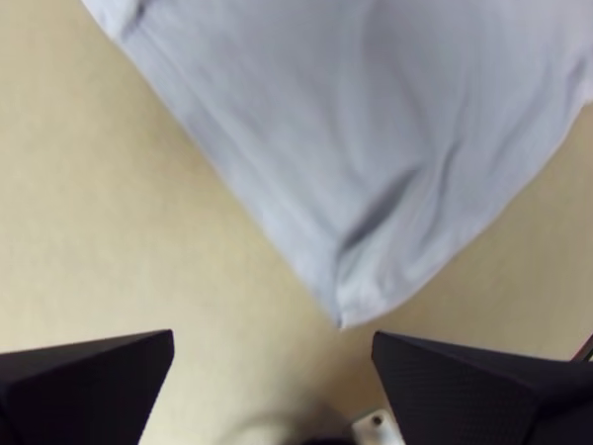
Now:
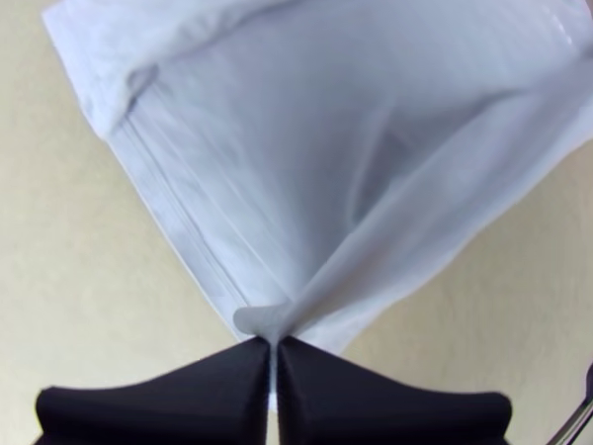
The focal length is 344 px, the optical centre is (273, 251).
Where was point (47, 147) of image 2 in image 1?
[65, 59]
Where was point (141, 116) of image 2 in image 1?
[150, 21]
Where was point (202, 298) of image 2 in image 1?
[208, 168]
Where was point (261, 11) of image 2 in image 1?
out of view
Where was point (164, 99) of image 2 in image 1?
[170, 7]
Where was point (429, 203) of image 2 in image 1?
[423, 84]
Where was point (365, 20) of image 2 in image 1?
out of view
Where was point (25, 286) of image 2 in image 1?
[40, 181]
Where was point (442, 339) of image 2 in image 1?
[451, 216]
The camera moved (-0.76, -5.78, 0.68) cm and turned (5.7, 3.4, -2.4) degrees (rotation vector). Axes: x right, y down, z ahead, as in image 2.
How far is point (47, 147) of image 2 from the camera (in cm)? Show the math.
Same point in image 1: (65, 59)
Lens distortion: too large to triangulate
Estimated depth ~ 17.9 cm
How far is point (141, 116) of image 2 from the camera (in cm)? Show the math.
Same point in image 1: (150, 21)
Lens distortion: too large to triangulate
Estimated depth ~ 18.7 cm
